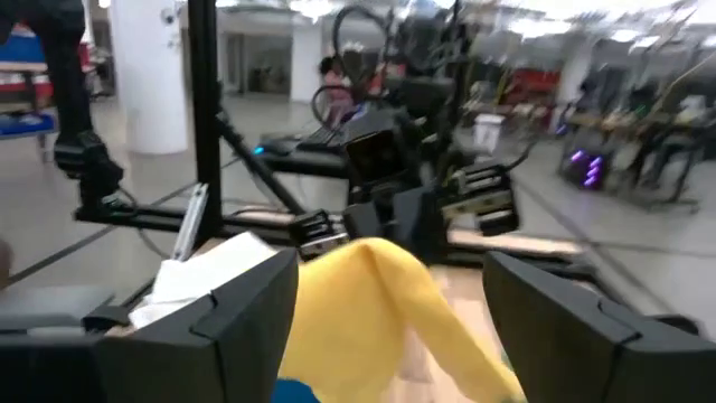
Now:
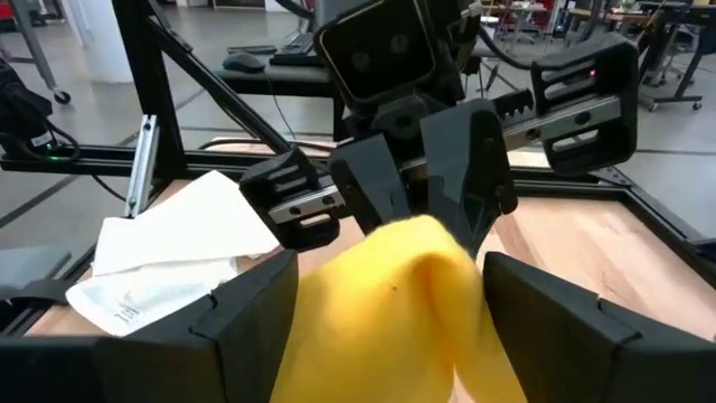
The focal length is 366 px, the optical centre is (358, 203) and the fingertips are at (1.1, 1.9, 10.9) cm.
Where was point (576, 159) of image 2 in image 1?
[498, 227]
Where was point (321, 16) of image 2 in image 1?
[346, 137]
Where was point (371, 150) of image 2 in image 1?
[365, 209]
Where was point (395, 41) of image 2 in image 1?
[384, 154]
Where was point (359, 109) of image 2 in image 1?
[363, 187]
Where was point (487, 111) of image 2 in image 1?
[431, 193]
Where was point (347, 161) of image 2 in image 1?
[352, 215]
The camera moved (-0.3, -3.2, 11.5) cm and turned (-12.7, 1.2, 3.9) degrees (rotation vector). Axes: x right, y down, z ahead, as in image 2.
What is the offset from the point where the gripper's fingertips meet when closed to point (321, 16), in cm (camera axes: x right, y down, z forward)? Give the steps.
Same point in image 1: (346, 137)
Lens distortion: small
With the camera's turn undone = (346, 137) rotated by (12.7, -1.2, -3.9) degrees = (330, 50)
Shift in y = 50 − 16 = 34 px
Pixels from centre = 50 − 203 = -153 px
Depth = (focal length × move down − pixels from centre × move ahead) ÷ shift = (366 × (-3.2) − (-153) × 11.5) ÷ 34 = (-1171.2 − (-1759.5)) ÷ 34 = 588.3 ÷ 34 = 17.3 cm
Right of the camera = (x − centre x) × depth ÷ focal length = (321 − 358) × 17.3 ÷ 366 = -1.7 cm
Down from the camera = (y − centre y) × depth ÷ focal length = (16 − 203) × 17.3 ÷ 366 = -8.8 cm
Offset = (right, down, depth) − fingertips = (-1.7, -8.8, 17.3) − (1.1, 1.9, 10.9) = (-2.8, -10.7, 6.4) cm
If I closed now, would that point be between the fingertips? no
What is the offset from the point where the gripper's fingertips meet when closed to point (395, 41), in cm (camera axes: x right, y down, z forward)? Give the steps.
Same point in image 1: (384, 154)
Lens distortion: small
With the camera's turn undone = (384, 154) rotated by (12.7, -1.2, -3.9) degrees = (371, 66)
Shift in y = 66 − 41 = 25 px
Pixels from centre = 66 − 203 = -137 px
Depth = (focal length × move down − pixels from centre × move ahead) ÷ shift = (366 × (-3.2) − (-137) × 11.5) ÷ 25 = (-1171.2 − (-1575.5)) ÷ 25 = 404.3 ÷ 25 = 16.2 cm
Right of the camera = (x − centre x) × depth ÷ focal length = (395 − 358) × 16.2 ÷ 366 = 1.6 cm
Down from the camera = (y − centre y) × depth ÷ focal length = (41 − 203) × 16.2 ÷ 366 = -7.2 cm
Offset = (right, down, depth) − fingertips = (1.6, -7.2, 16.2) − (1.1, 1.9, 10.9) = (0.5, -9.1, 5.3) cm
If I closed now, would that point be between the fingertips? no
